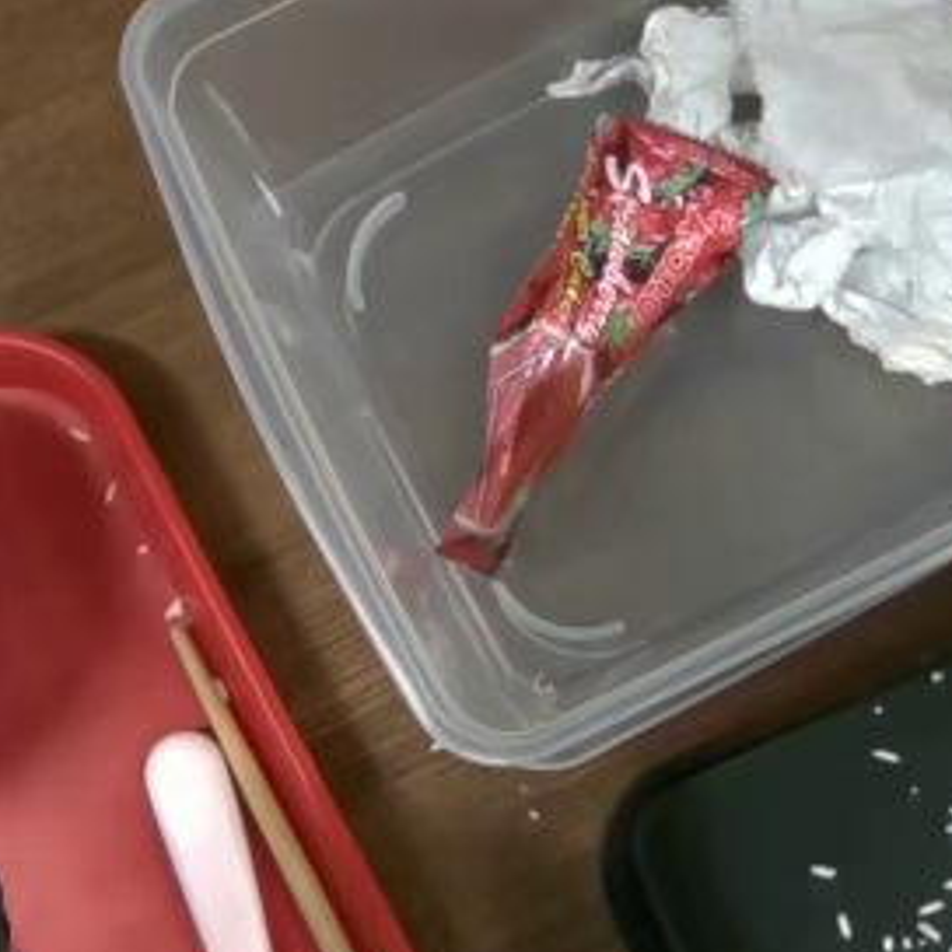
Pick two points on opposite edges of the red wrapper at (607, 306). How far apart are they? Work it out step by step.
True size ~ 13.3 cm
Endpoints: (473, 566), (694, 141)
Size in pixels = sqrt((694 - 473)**2 + (566 - 141)**2) = 479 px
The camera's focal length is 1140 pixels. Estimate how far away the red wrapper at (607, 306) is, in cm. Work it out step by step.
Depth = focal length * true size / size in pixels = 1140 * 13.3 / 479 = 31.7 cm
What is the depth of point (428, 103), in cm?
33.5
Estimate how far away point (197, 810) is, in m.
0.306
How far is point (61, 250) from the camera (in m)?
0.350
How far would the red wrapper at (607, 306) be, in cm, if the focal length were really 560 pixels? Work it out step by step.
Depth = focal length * true size / size in pixels = 560 * 13.3 / 479 = 15.5 cm
